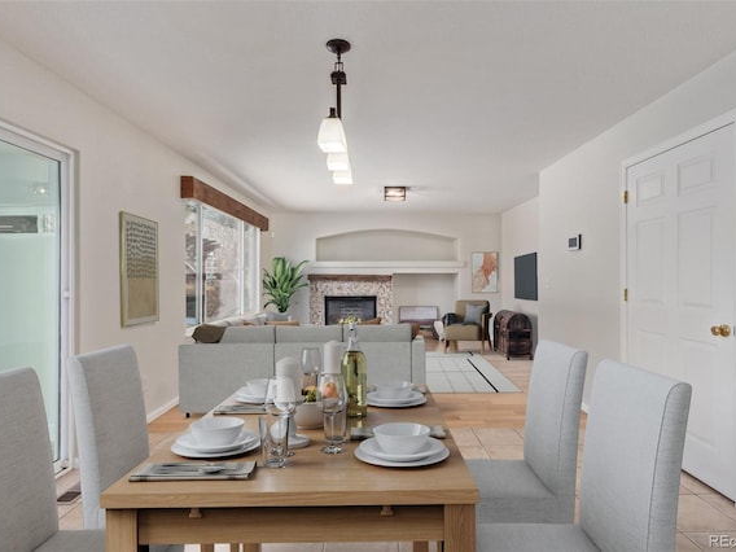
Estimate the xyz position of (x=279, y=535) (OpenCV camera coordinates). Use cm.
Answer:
(-19, 56, 117)

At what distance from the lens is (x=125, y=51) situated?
2863mm

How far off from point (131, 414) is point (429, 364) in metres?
5.69

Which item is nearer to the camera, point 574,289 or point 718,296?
point 718,296

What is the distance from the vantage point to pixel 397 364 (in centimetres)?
457

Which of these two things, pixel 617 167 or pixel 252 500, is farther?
pixel 617 167

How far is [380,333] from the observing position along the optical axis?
464 cm

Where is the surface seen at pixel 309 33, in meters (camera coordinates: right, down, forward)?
(-0.29, -1.18, 2.64)

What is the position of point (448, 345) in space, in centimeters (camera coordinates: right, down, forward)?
(138, 118, 919)

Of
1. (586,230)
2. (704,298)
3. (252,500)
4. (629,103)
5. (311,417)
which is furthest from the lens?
(586,230)

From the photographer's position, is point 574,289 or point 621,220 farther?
point 574,289

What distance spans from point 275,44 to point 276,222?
22.6 ft

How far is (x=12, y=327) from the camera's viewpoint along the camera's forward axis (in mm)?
3041

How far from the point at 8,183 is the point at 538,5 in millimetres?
2891

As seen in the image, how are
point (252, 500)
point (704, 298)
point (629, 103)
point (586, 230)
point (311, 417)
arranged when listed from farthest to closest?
point (586, 230), point (629, 103), point (704, 298), point (311, 417), point (252, 500)

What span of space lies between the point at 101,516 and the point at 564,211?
4.77 m

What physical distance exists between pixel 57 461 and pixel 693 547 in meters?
3.49

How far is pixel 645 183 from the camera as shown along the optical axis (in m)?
3.71

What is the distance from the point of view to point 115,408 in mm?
1758

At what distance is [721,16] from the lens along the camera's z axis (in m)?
2.45

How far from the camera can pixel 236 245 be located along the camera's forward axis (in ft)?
25.0

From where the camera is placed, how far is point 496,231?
31.9ft

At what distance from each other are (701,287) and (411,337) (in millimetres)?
2264
